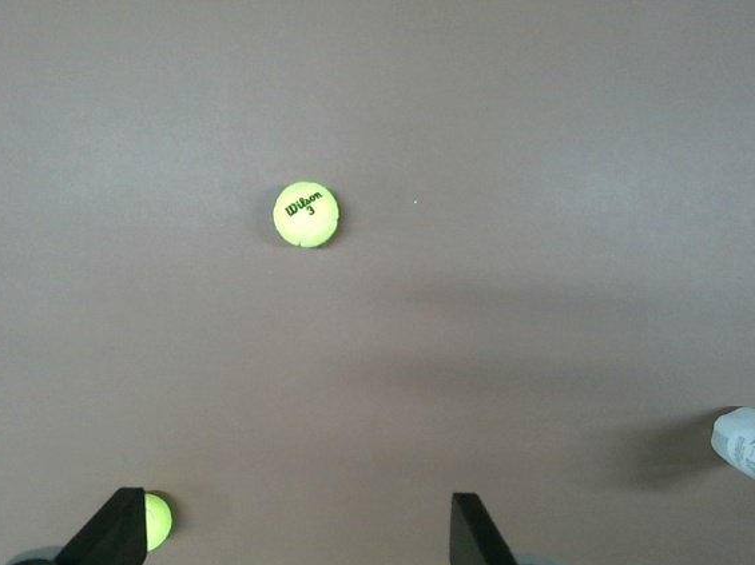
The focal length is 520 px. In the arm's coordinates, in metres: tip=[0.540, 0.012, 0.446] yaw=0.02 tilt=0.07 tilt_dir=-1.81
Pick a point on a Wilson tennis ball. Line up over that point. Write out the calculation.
Wilson tennis ball: pixel (305, 210)
Going straight down, the gripper lands at: (329, 319)
Offset right in the picture ≈ -0.022 m
Offset up in the picture ≈ 0.122 m
Picture right, in the arm's axes = (cos(yaw), sin(yaw)) = (cos(0.02), sin(0.02)) = (1.000, 0.020)
Picture up, in the arm's axes = (-sin(yaw), cos(yaw)) = (-0.020, 1.000)
Move = offset right × picture right + offset up × picture up = -0.022 × (1.000, 0.020) + 0.122 × (-0.020, 1.000) = (-0.024, 0.122) m
Target = tip + move = (0.540, 0.012) + (-0.024, 0.122) = (0.516, 0.134) m
Length of the move = √((-0.024)² + 0.122²) = 0.124 m
Lined up before moving (within 0.02 m)? 0.124 ≥ 0.02, so no
